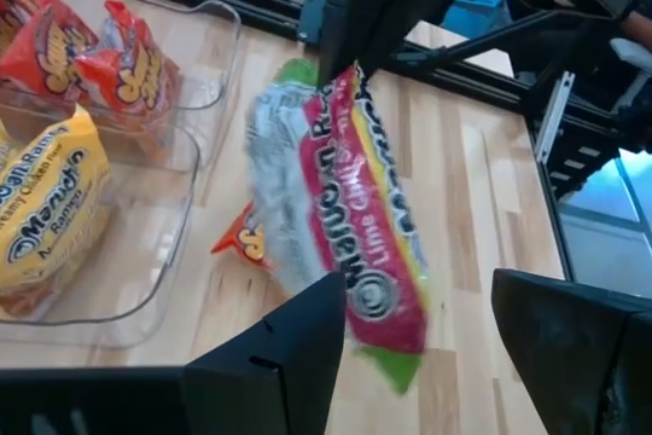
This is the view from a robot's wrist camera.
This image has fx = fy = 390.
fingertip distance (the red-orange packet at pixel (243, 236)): 29.6 cm.
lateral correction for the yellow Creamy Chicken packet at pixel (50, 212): Left.
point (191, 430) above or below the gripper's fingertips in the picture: Below.
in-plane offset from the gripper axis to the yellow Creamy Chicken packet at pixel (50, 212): Left: 24.0 cm, then down: 3.0 cm.
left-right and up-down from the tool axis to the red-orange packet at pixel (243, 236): Left: 14.3 cm, then down: 8.4 cm.
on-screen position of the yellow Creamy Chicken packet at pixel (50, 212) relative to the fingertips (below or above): Above.
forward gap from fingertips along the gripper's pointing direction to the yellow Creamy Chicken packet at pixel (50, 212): 15.6 cm.
